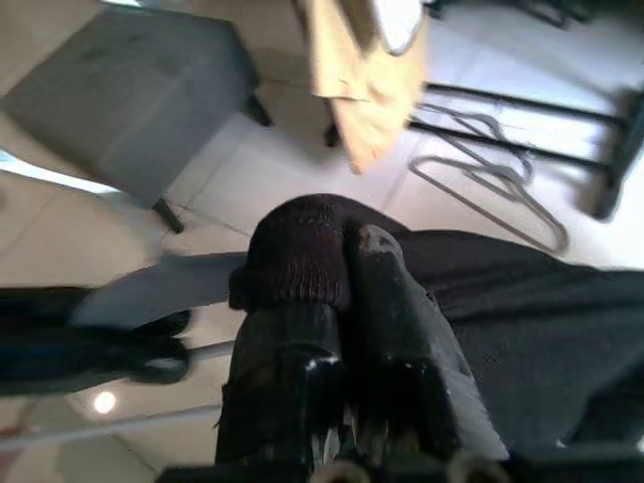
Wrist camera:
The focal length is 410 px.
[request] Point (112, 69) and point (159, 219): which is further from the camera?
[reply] Point (159, 219)
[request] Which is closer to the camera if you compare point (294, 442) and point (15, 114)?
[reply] Point (294, 442)
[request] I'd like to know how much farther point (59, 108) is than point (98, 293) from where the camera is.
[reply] 82.4 cm
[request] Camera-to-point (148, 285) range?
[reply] 14.4 cm
